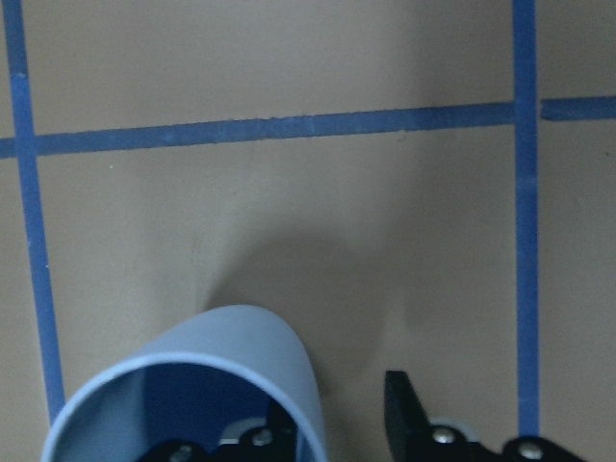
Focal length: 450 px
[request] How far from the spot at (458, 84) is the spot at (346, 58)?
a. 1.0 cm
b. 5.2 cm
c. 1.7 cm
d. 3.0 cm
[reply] b
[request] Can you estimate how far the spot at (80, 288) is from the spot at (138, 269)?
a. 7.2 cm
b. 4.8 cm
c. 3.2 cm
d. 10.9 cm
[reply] c
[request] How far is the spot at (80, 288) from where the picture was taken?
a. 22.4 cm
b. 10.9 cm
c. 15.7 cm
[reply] a
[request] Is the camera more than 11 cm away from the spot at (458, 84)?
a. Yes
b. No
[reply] a
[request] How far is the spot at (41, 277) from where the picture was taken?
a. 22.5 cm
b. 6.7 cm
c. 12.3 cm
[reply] a
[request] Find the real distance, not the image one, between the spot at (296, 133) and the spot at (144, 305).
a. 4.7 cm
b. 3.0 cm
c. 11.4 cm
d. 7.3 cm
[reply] c
